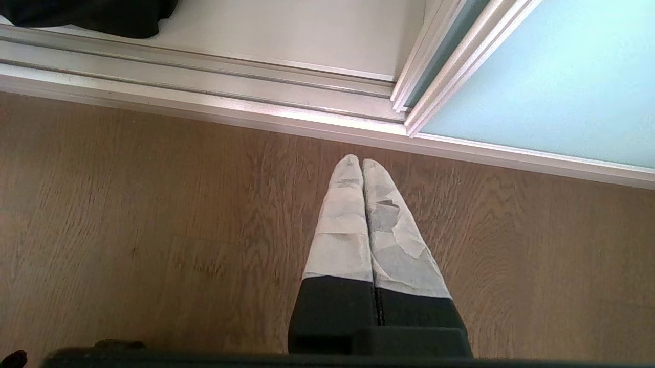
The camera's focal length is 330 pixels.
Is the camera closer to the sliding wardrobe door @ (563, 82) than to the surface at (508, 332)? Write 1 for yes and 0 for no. 1
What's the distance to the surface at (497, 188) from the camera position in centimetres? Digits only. 65.9
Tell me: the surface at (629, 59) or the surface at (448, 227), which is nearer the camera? surface at (629, 59)
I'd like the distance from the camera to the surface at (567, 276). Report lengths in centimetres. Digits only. 63.7
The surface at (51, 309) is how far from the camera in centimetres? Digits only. 59.8
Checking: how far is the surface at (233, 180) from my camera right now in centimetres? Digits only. 63.7
